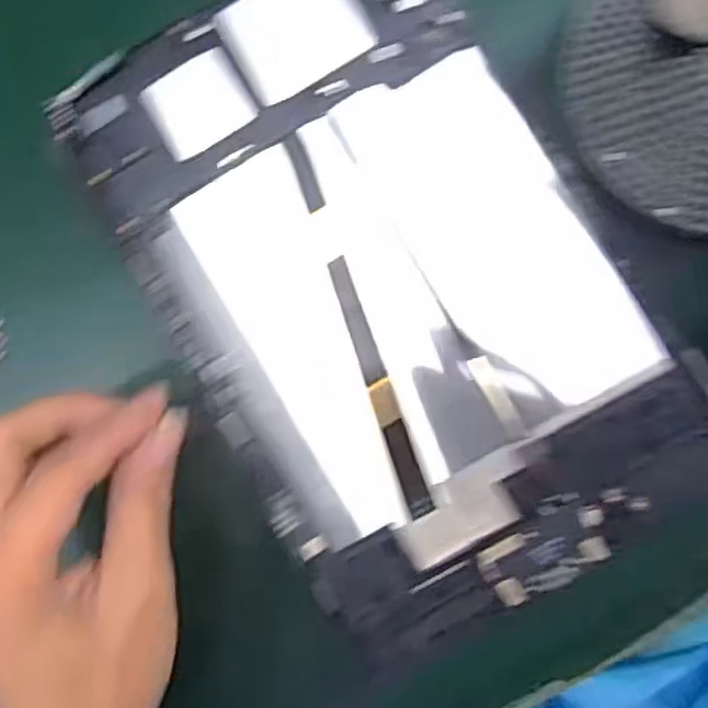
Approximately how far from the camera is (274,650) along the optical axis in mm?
338

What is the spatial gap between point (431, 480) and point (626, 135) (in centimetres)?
14.5

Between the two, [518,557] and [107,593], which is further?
[518,557]

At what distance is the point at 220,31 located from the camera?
0.931ft

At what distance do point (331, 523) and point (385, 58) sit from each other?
16.8 cm

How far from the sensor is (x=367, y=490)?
0.29 metres

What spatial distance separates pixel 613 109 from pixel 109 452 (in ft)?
0.71

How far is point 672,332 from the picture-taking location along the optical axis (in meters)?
0.29

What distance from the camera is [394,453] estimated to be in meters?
0.29

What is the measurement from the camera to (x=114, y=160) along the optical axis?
28.6 centimetres

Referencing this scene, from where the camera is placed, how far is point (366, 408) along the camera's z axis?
0.29 metres

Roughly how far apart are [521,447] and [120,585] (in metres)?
0.14

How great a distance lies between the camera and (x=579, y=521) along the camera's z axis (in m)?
0.28

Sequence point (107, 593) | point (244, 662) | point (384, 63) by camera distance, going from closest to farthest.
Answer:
point (107, 593)
point (384, 63)
point (244, 662)

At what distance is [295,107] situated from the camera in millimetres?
285

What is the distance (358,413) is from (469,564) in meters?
0.06

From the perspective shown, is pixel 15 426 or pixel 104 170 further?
pixel 104 170

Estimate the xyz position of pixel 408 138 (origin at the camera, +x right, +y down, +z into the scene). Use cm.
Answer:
(2.0, -7.9, 29.2)

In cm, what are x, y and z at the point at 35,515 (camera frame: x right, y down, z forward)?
(-9.3, 4.7, 23.3)

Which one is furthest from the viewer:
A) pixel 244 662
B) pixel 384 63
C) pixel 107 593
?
pixel 244 662

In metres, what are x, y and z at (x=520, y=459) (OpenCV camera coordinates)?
(0.057, 0.036, 0.286)

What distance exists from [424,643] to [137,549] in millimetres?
108

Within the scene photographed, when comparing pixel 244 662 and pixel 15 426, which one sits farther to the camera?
pixel 244 662
